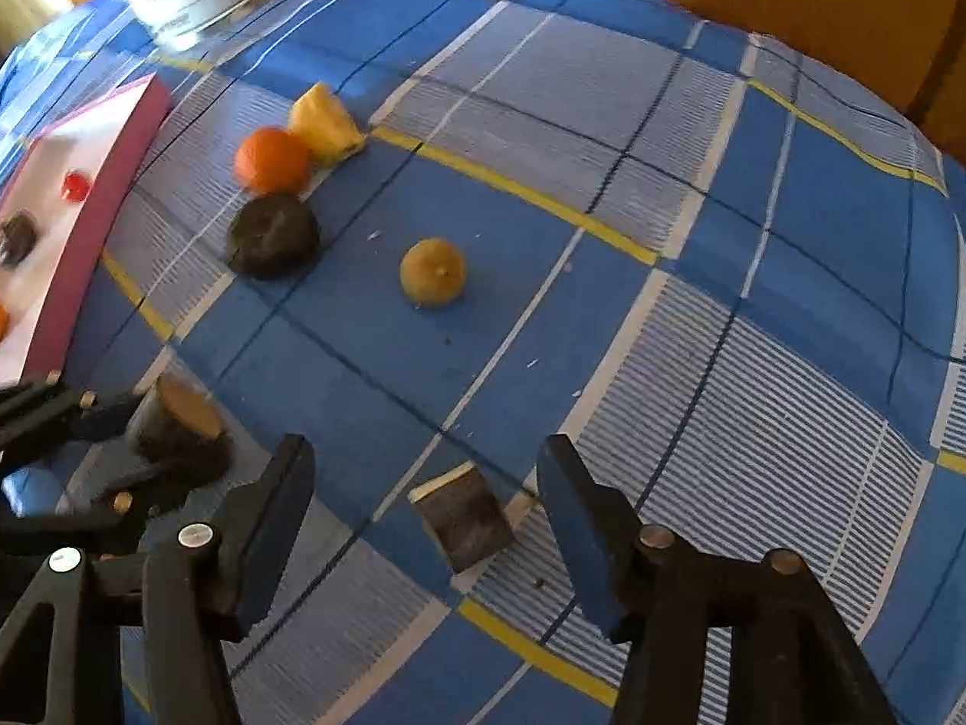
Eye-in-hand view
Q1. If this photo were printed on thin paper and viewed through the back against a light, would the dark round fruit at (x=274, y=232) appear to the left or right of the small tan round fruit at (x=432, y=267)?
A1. right

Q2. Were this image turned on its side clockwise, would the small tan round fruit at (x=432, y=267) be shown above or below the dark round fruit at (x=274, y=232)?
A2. below

